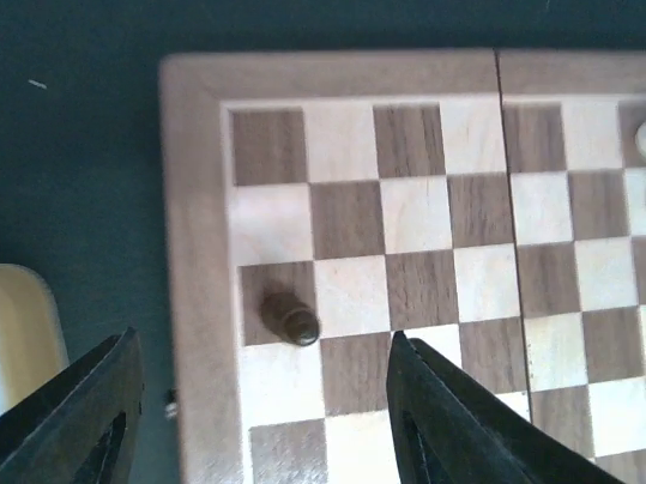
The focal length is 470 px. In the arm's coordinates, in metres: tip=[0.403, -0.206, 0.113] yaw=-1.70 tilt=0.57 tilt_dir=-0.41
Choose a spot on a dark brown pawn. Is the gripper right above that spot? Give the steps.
Dark brown pawn: pixel (290, 319)
Spot straight below the gripper: (229, 307)
Offset right in the picture ≈ 0.016 m
Offset up in the picture ≈ 0.000 m
Picture right, in the arm's axes = (cos(yaw), sin(yaw)) = (cos(-1.70), sin(-1.70)) = (-0.129, -0.992)
Picture up, in the arm's axes = (-sin(yaw), cos(yaw)) = (0.992, -0.129)
Move = offset right · picture right + offset up · picture up = 0.016 · (-0.129, -0.992) + 0.000 · (0.992, -0.129) = (-0.002, -0.016) m
New position = tip + move = (0.403, -0.206) + (-0.002, -0.016) = (0.401, -0.222) m
Distance to move = √((-0.002)² + (-0.016)²) = 0.016 m
Lined up (within 0.02 m)? 0.016 < 0.02, so yes
